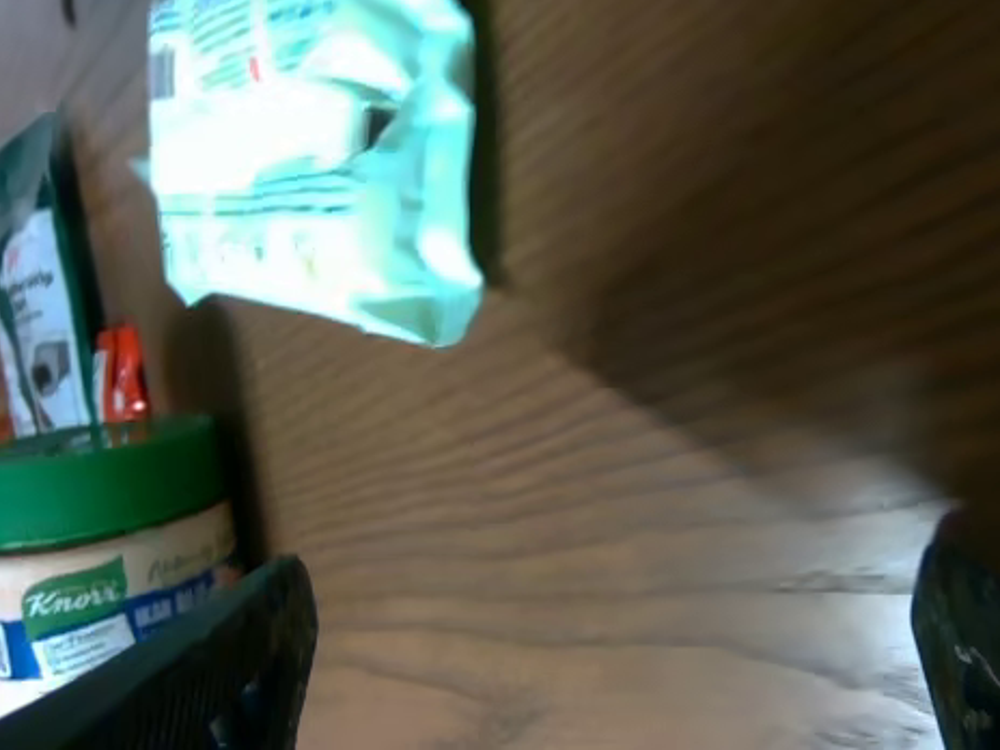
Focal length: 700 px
- If you extend the line from the packet near x=317, y=156 through the green-lidded Knorr jar near x=80, y=557 beyond the green-lidded Knorr jar near x=80, y=557, does it keep heading right or left horizontally?
A) left
B) right
- A
- If y increases upward from the bottom of the image, is the y of the green-lidded Knorr jar near x=80, y=557 minus the y of the packet near x=317, y=156 negative or positive?
A) negative
B) positive
- A
- To nest the packet near x=317, y=156 onto the green-lidded Knorr jar near x=80, y=557, which horizontal direction must the packet near x=317, y=156 move as the camera sees it: right or left?
A) right
B) left
- B
